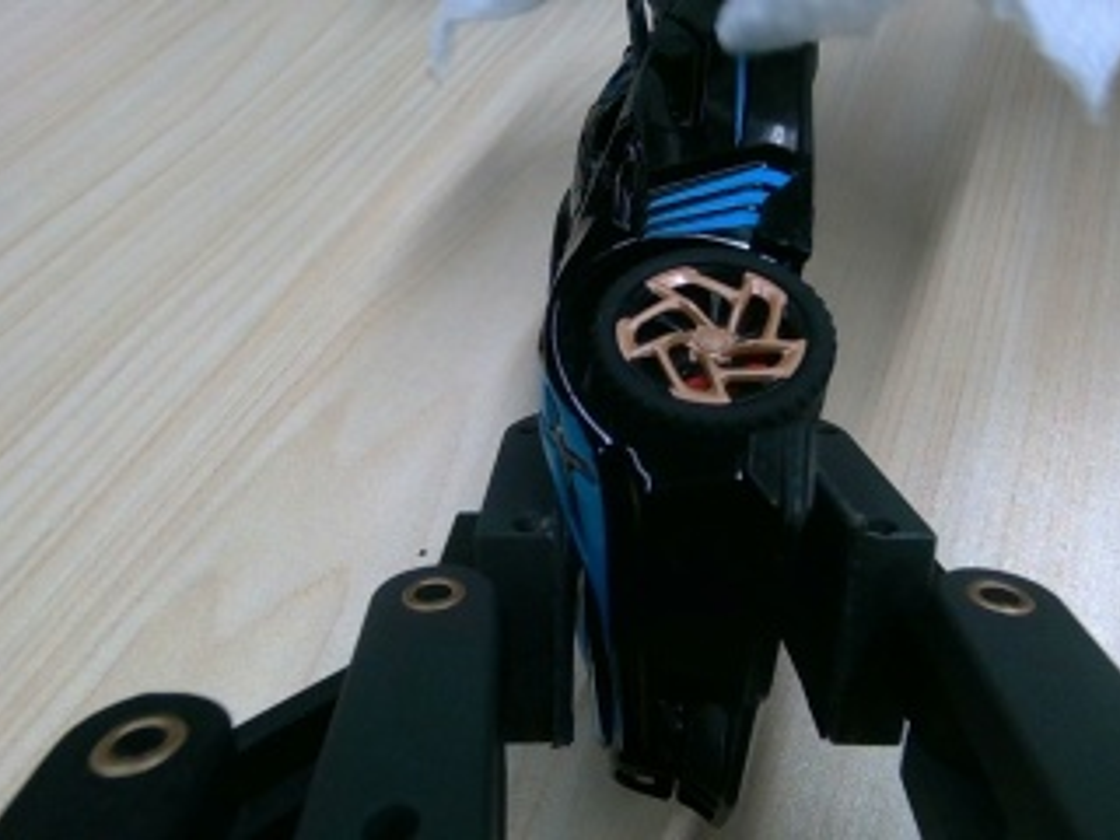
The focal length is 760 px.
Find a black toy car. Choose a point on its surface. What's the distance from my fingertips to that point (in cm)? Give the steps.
Where the fingertips would meet: at (666, 470), depth ≈ 11.4 cm
Black toy car: at (687, 334), depth ≈ 7.6 cm
Forward = object depth - fingertip depth = 7.6 - 11.4 = -3.8 cm
Right of the fingertips ≈ -0.1 cm
Down from the fingertips ≈ -1.6 cm
Straight-line distance = √(forward² + right² + down²) = √((-3.8)² + (-0.1)² + (-1.6)²) = 4.1 cm
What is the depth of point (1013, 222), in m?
0.165
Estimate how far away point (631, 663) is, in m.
0.080
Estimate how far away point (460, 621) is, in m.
0.066
